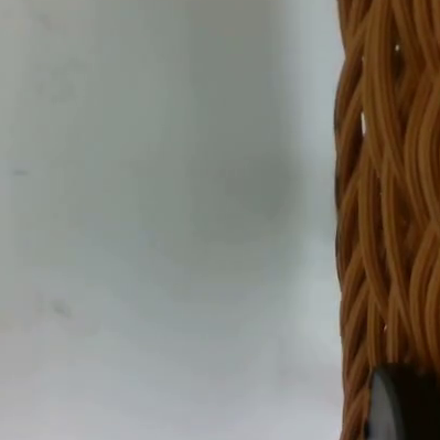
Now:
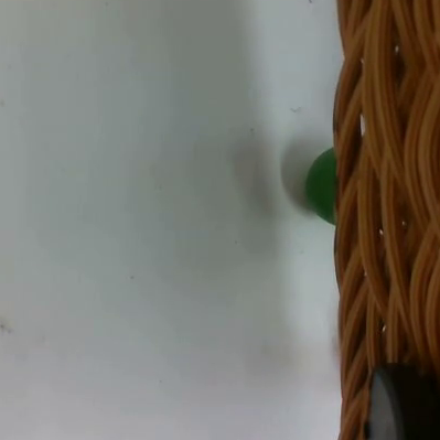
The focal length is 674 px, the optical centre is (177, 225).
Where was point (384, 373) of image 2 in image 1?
on the gripper
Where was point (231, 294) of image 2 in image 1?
[277, 312]
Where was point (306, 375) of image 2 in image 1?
[334, 400]
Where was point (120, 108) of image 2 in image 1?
[201, 114]
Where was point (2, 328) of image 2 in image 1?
[64, 316]
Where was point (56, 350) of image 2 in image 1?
[111, 345]
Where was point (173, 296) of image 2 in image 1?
[224, 306]
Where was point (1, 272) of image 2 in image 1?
[71, 261]
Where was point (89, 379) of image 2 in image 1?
[137, 378]
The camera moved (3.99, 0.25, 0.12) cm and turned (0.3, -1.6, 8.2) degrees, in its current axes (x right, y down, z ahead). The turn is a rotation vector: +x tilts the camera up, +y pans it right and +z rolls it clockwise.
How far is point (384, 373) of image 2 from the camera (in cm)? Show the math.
In image 1: it moves with the camera, so can't triangulate
Estimated depth ≈ 13.1 cm
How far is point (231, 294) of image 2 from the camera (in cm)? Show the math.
In image 1: (277, 312)
Lens distortion: small
Without the rotation = (277, 312) rotated by (-0.3, 1.6, -8.2) degrees = (308, 299)
Parallax in x = 308 - 231 = 77 px
Pixels from centre = 308 - 177 = 131 px
Depth = (focal length * move right - pixels from centre * move ahead) / parallax = (674 * 3.99 - 131 * 0.12) / 77 = (2689.26 - 15.72) / 77 = 2673.54 / 77 = 34.7 cm
